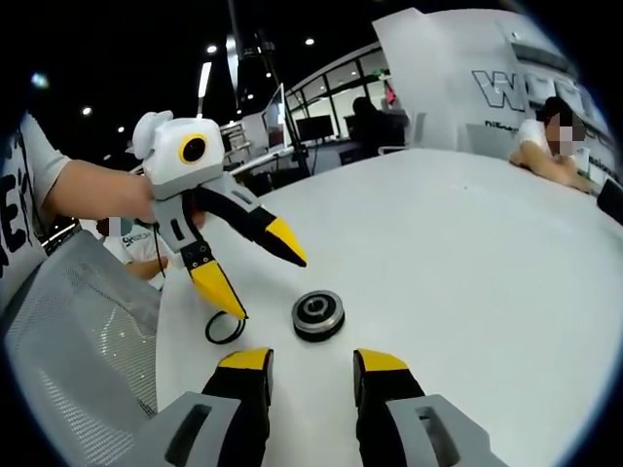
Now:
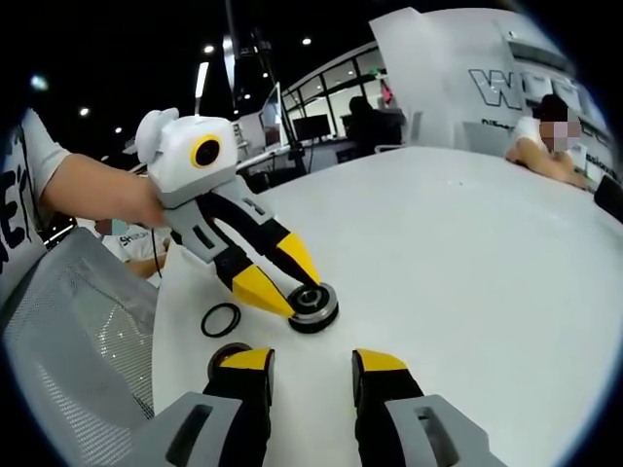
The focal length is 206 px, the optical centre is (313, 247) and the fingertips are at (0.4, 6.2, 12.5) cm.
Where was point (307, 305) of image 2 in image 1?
[313, 314]
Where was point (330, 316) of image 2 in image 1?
[336, 325]
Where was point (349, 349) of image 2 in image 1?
[351, 350]
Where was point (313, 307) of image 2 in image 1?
[320, 317]
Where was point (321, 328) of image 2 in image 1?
[327, 337]
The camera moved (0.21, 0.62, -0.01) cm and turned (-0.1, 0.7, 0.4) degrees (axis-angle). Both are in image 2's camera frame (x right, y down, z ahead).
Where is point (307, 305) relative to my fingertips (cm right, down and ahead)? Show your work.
In image 1: (313, 314)
Lens distortion: small
With the camera's turn undone = (313, 314) rotated by (0.1, -0.7, -0.4) degrees = (311, 314)
Disparity in y = 314 - 305 = 9 px, too small to triangulate
Depth ~ 15.3 cm
Right of the camera = (x - centre x) * depth / focal length = (307 - 313) * 15.3 / 206 = -0.4 cm
Down from the camera = (y - centre y) * depth / focal length = (305 - 247) * 15.3 / 206 = 4.3 cm
Offset = (right, down, depth) - fingertips = (-0.4, 4.3, 15.3) - (0.4, 6.2, 12.5) = (-0.8, -1.9, 2.8) cm
Would the fingertips close on that exact spot? no
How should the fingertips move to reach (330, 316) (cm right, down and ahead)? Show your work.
In image 1: (336, 325)
Lens distortion: small
With the camera's turn undone = (336, 325) rotated by (0.1, -0.7, -0.4) degrees = (334, 324)
Disparity in y = 324 - 316 = 8 px, too small to triangulate
Depth ~ 15.0 cm
Right of the camera ~ 1.3 cm
Down from the camera ~ 5.3 cm
Offset = (right, down, depth) - fingertips = (1.3, 5.3, 15.0) - (0.4, 6.2, 12.5) = (0.9, -0.9, 2.5) cm
Would the fingertips close on that exact spot? no
